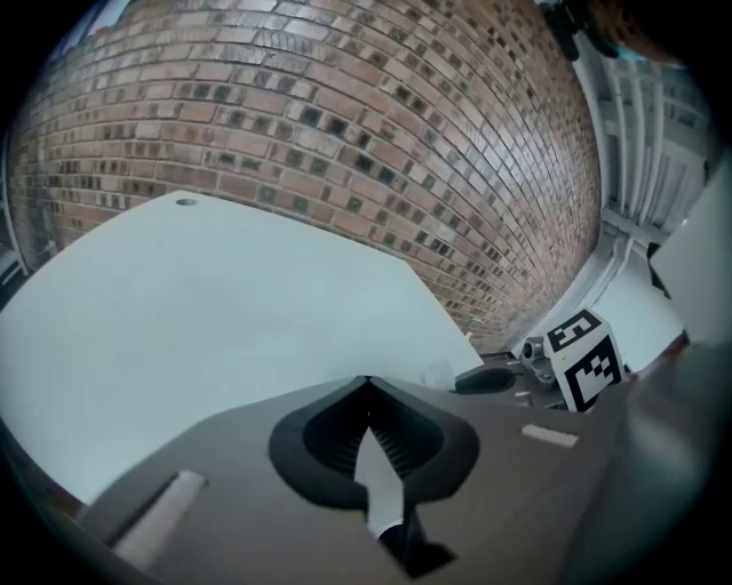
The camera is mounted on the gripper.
Question: What distance is the point at (x=253, y=224) from the camera at, in cm?
Answer: 34.1 cm from the camera.

Question: What distance is the point at (x=243, y=342) from the camera at, in cm?
Answer: 14.8 cm from the camera.

Question: What distance is the point at (x=267, y=285) from the camera at, in cm?
Answer: 22.6 cm from the camera.

Question: What distance is the point at (x=395, y=296) from the camera at, in cm?
Answer: 38.2 cm from the camera.

